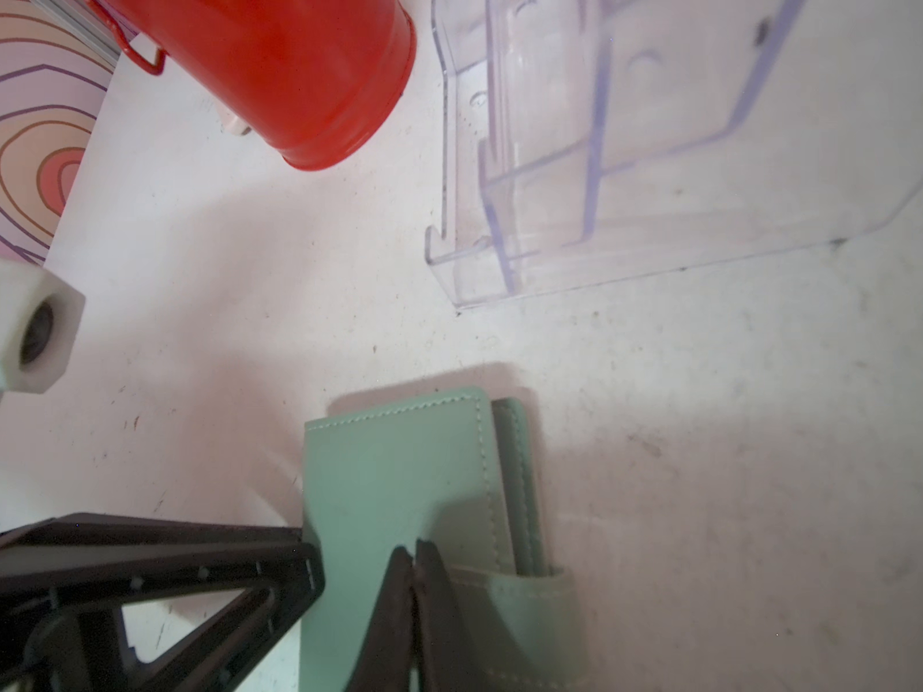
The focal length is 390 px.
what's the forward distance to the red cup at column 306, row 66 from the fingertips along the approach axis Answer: ~122 mm.
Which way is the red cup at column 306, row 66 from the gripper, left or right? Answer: Left.
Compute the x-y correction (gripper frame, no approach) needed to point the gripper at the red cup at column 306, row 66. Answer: 38 mm left, 111 mm up.
